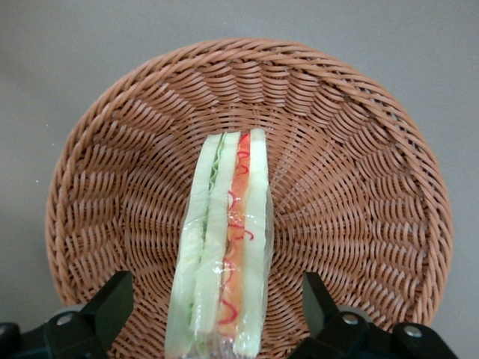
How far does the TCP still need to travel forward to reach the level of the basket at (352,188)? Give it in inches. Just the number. 3.2
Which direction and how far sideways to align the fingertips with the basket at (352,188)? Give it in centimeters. 10.4 right
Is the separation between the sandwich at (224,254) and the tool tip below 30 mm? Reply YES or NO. YES
